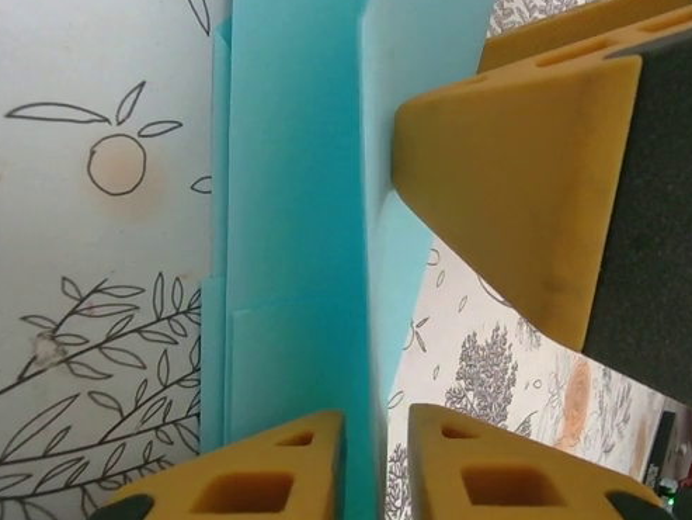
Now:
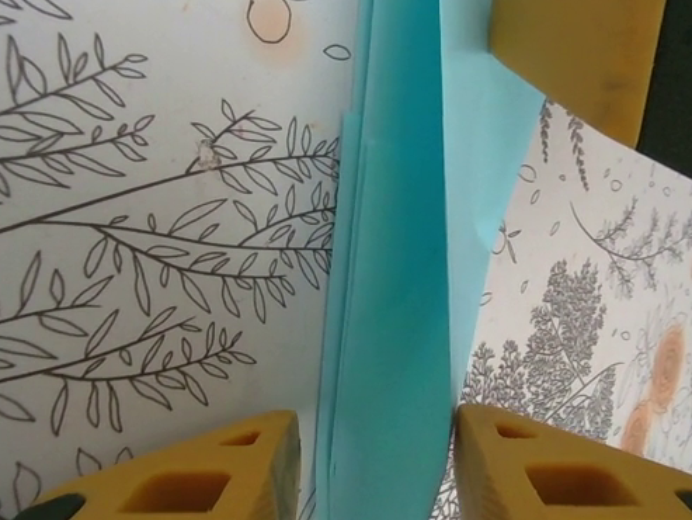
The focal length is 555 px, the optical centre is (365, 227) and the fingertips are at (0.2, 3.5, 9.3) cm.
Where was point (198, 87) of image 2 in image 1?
[27, 272]
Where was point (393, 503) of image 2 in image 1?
out of view
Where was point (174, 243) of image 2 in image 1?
[9, 470]
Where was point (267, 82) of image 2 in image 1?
[121, 241]
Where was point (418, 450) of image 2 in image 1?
out of view
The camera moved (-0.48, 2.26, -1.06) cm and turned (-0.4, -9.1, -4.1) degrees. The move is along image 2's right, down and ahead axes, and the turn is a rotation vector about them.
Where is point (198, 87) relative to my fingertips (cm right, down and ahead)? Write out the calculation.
In image 1: (27, 272)
Lens distortion: small
With the camera's turn undone = (27, 272) rotated by (0.4, 9.1, 4.1) degrees = (136, 245)
Disparity in y = 245 − 87 = 158 px
Pixels from centre = 245 − 227 = 18 px
Depth = (focal length × move down − pixels from centre × move ahead) ÷ disparity = (555 × 2.26 − 18 × (-1.06)) ÷ 158 = (1254.3 − (-19.08)) ÷ 158 = 1273.38 ÷ 158 = 8.1 cm
Right of the camera = (x − centre x) × depth ÷ focal length = (198 − 365) × 8.1 ÷ 555 = -2.4 cm
Down from the camera = (y − centre y) × depth ÷ focal length = (87 − 227) × 8.1 ÷ 555 = -2.0 cm
Offset = (right, down, depth) − fingertips = (-2.4, -2.0, 8.1) − (0.2, 3.5, 9.3) = (-2.6, -5.5, -1.2) cm
Between the fingers? no
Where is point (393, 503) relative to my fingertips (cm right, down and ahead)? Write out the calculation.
In image 1: out of view, so can't triangulate
Estimated depth ≈ 10.8 cm
Right of the camera = (x − centre x) × depth ÷ focal length = (393 − 365) × 10.8 ÷ 555 = 0.5 cm
Down from the camera = (y − centre y) × depth ÷ focal length = (503 − 227) × 10.8 ÷ 555 = 5.4 cm
Offset = (right, down, depth) − fingertips = (0.5, 5.4, 10.8) − (0.2, 3.5, 9.3) = (0.3, 1.9, 1.5) cm
Between the fingers? no
